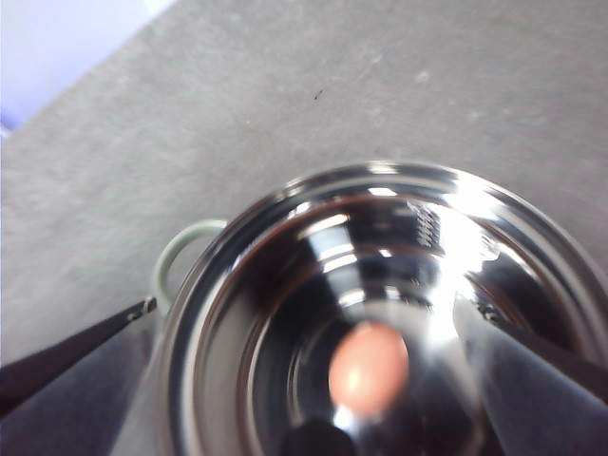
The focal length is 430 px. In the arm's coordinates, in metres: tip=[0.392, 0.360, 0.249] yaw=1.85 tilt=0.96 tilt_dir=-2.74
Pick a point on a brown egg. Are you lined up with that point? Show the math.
Brown egg: at (369, 369)
Spot straight below the gripper: (350, 405)
Offset right in the picture ≈ 0.012 m
Offset up in the picture ≈ 0.017 m
Picture right, in the arm's axes = (cos(yaw), sin(yaw)) = (cos(1.85), sin(1.85)) = (-0.276, 0.961)
Picture up, in the arm's axes = (-sin(yaw), cos(yaw)) = (-0.961, -0.276)
Move = offset right × picture right + offset up × picture up = 0.012 × (-0.276, 0.961) + 0.017 × (-0.961, -0.276) = (-0.020, 0.007) m
Goal = tip + move = (0.392, 0.360) + (-0.020, 0.007) = (0.372, 0.367) m
Distance to move = √((-0.020)² + 0.007²) = 0.021 m
Lined up (within 0.02 m)? 0.021 ≥ 0.02, so no
